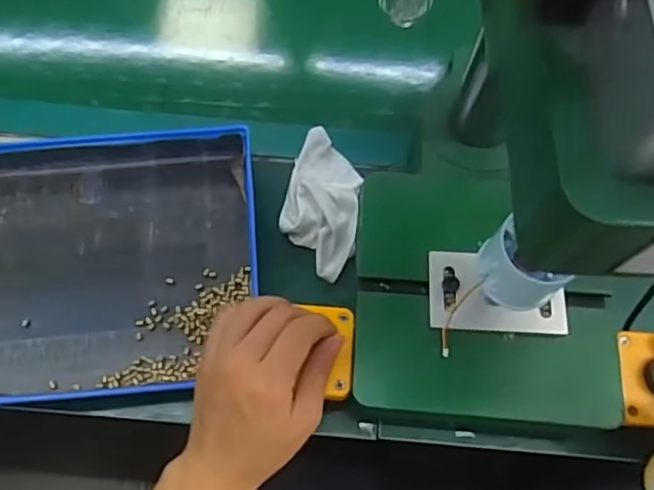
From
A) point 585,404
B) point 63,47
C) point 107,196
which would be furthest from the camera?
point 63,47

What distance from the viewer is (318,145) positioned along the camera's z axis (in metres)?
0.568

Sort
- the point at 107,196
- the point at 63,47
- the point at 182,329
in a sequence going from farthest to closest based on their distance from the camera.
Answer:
the point at 63,47
the point at 107,196
the point at 182,329

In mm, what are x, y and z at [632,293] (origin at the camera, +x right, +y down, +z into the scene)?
(239, 38, 466)

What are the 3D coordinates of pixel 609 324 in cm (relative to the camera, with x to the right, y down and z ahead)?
(20.8, 5.9, 43.9)

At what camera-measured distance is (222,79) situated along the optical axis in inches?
24.38

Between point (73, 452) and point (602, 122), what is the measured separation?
111.5 cm

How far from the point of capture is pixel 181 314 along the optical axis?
1.639 feet

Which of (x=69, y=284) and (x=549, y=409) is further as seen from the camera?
(x=69, y=284)

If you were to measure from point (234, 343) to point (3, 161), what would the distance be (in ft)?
1.123

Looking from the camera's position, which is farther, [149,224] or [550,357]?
[149,224]

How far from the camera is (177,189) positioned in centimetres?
54.7

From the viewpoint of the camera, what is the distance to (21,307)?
502 millimetres

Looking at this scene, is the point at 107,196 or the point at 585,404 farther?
the point at 107,196

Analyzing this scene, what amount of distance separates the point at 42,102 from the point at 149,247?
0.228 meters

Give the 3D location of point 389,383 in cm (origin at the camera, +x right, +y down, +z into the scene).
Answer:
(4.9, 11.0, 46.3)

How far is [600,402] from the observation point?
16.82 inches

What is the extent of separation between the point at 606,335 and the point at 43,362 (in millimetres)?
450

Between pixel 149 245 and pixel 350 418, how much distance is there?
234mm

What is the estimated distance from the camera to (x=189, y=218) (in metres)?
0.536

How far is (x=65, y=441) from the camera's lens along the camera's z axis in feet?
3.437

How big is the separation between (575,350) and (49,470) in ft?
3.204

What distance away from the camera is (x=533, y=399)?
43.5 centimetres
